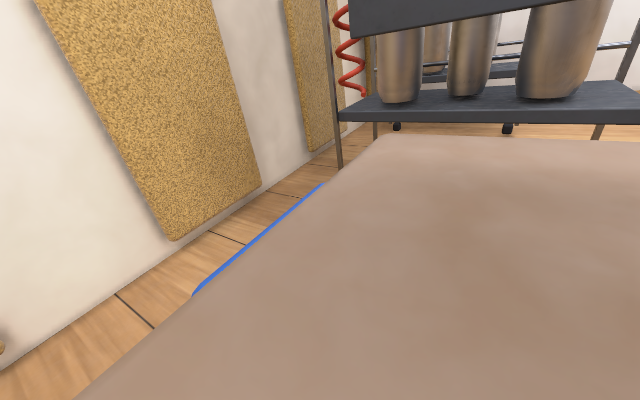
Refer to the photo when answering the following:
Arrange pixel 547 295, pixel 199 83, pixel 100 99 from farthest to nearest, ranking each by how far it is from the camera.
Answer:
1. pixel 199 83
2. pixel 100 99
3. pixel 547 295

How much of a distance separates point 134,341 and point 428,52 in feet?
8.386

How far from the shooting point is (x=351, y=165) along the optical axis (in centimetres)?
25.9

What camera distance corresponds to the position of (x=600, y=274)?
11.5 centimetres

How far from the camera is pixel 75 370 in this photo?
821mm

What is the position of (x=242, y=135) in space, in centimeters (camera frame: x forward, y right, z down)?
(143.0, -43.7, -36.3)

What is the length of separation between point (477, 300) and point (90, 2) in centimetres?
129.3

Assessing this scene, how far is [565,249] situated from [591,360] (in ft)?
0.200

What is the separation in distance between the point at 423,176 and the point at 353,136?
242.4cm

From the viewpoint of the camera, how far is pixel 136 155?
1015mm

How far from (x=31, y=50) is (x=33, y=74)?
7.1 centimetres

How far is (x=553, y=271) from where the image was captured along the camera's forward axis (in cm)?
11.9

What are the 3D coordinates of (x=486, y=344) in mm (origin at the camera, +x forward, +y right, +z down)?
(96, 63, 55)

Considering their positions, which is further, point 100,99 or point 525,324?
point 100,99

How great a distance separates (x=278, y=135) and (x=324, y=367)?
1783mm

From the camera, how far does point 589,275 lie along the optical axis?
0.377 feet

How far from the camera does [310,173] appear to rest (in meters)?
1.910

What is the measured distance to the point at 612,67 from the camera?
2358mm

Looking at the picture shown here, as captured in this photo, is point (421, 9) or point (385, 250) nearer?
point (385, 250)

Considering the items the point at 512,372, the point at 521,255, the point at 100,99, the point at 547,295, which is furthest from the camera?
the point at 100,99

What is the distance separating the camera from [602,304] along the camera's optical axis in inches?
4.05

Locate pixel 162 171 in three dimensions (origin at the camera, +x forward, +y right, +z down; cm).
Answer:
(110.7, -68.7, -12.4)
